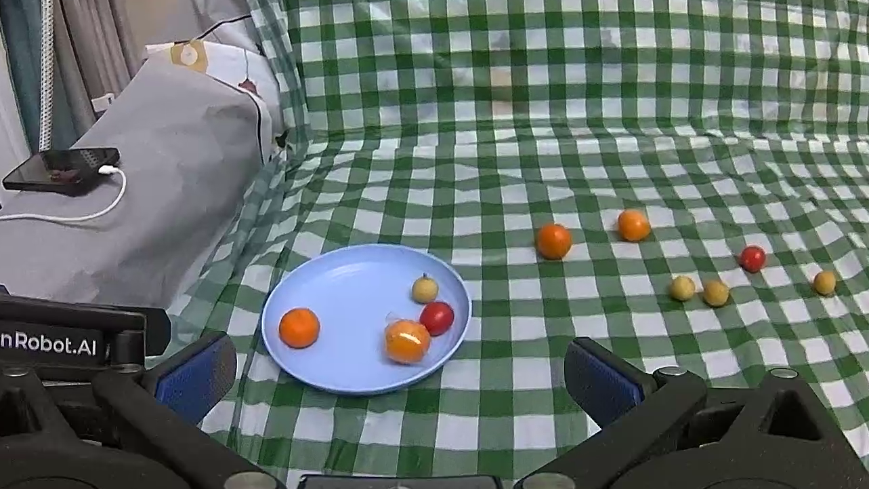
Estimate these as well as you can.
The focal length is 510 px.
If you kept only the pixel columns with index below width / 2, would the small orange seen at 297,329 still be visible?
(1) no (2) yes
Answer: (2) yes
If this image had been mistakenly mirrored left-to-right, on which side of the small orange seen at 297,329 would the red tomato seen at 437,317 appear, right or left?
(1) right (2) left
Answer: (2) left
